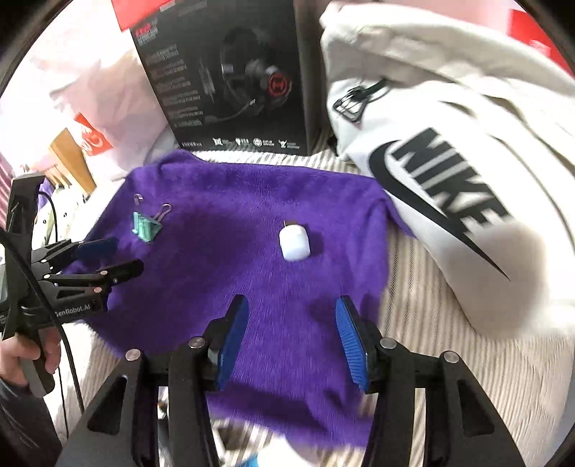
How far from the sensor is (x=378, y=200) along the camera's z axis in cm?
16.9

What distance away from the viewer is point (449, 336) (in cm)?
14.1

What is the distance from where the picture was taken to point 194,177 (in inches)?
9.06

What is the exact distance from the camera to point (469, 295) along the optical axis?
0.424ft

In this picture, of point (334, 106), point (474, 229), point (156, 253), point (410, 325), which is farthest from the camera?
point (156, 253)

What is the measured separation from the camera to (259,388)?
0.138 m

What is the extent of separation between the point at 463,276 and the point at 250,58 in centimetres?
27.3

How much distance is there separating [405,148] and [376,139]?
0.031 meters

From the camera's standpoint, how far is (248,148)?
0.277m

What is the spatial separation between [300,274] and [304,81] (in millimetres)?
189

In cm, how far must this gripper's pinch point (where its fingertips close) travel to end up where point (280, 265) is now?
6.2

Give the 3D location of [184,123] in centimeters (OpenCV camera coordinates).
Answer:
(-15.4, -17.2, 25.4)

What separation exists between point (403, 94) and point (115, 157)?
0.384 m

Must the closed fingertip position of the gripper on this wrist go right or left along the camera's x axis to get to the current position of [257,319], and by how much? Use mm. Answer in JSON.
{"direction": "left", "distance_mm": 28}

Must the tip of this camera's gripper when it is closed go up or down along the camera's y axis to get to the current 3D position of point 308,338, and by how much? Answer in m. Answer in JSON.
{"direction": "down", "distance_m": 0.035}

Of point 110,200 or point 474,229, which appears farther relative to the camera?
point 110,200

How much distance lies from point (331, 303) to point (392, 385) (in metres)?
0.114

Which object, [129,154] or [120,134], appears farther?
[129,154]

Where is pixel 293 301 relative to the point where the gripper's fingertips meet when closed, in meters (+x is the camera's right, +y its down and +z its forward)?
(0.000, 0.009, 0.042)

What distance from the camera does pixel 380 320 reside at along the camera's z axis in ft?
0.523

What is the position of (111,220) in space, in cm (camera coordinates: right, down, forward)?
(-24.5, -3.2, 22.4)

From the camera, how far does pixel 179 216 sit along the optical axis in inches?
9.06

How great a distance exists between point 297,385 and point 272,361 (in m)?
0.027

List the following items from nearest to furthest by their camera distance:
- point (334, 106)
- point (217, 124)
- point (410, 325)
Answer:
point (410, 325) < point (334, 106) < point (217, 124)

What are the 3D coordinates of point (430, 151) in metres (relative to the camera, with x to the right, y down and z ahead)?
(0.094, -0.063, 0.119)

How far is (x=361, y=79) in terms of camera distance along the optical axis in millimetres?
158
